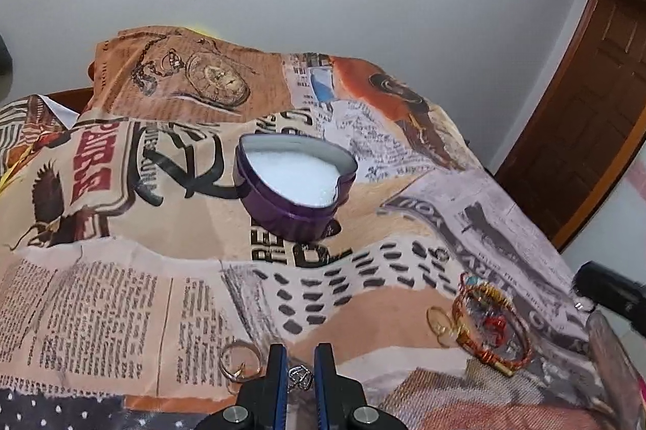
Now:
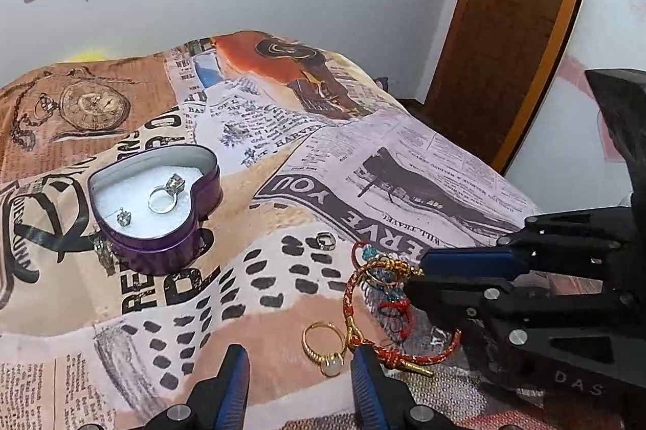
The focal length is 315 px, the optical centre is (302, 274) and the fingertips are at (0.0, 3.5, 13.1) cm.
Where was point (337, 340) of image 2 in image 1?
[449, 325]
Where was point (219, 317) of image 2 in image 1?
[360, 285]
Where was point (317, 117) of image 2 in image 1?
[428, 159]
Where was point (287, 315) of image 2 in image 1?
[416, 295]
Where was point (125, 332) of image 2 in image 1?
[256, 275]
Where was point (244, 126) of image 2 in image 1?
[367, 146]
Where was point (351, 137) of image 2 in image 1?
[457, 185]
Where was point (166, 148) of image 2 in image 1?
[313, 140]
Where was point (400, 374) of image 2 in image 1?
[488, 369]
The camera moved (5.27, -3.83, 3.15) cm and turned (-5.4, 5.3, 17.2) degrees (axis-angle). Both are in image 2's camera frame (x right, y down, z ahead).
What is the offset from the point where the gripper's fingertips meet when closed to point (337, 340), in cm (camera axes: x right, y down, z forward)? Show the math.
Match in image 1: (449, 325)
Lens distortion: large, but it mostly cancels out here
With the camera's turn undone = (449, 325) rotated by (5.4, -5.3, -17.2) degrees = (418, 255)
Disparity in y = 255 − 340 = -85 px
Pixels from centre = 255 − 274 = -19 px
Depth = (focal length × move down − pixels from centre × move ahead) / disparity = (315 × (-3.83) − (-19) × 3.15) / (-85) = (-1206.45 − (-59.85)) / (-85) = -1146.6 / (-85) = 13.5 cm
Right of the camera = (x − centre x) × depth / focal length = (337 − 302) × 13.5 / 315 = 1.5 cm
Down from the camera = (y − centre y) × depth / focal length = (340 − 274) × 13.5 / 315 = 2.8 cm
Offset = (right, down, depth) − fingertips = (1.5, 2.8, 13.5) − (0.0, 3.5, 13.1) = (1.5, -0.7, 0.4) cm
Would closing now pinch that exact spot? maybe
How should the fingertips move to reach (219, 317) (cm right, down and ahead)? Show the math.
Match in image 1: (360, 285)
Lens distortion: small
With the camera's turn undone = (360, 285) rotated by (5.4, -5.3, -17.2) degrees = (327, 243)
Disparity in x = 327 − 219 = 108 px
Pixels from centre = 327 − 302 = 25 px
Depth = (focal length × move right − pixels from centre × move ahead) / disparity = (315 × 5.27 − 25 × 3.15) / 108 = (1660.05 − 78.75) / 108 = 1581.3 / 108 = 14.6 cm
Right of the camera ≈ -4.0 cm
Down from the camera ≈ 2.1 cm
Offset = (right, down, depth) − fingertips = (-4.0, 2.1, 14.6) − (0.0, 3.5, 13.1) = (-4.0, -1.4, 1.5) cm
Would closing now pinch that exact spot? no
